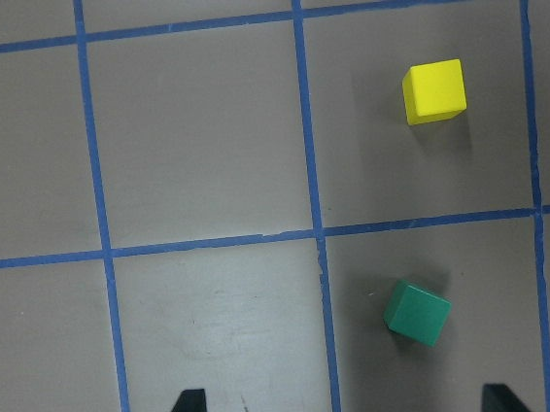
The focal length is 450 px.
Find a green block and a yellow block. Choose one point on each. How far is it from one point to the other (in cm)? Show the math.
Green block: at (416, 313), depth ≈ 46.0 cm
Yellow block: at (433, 89), depth ≈ 44.7 cm
Gap across the image ≈ 22.4 cm
Depth gap = 46.0 - 44.7 = 1.3 cm
Total distance = √(gap across the image² + depth gap²) = √(22.4² + 1.3²) = 22.4 cm
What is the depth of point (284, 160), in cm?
50.4
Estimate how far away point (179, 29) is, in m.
0.498
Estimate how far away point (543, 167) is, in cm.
49.8
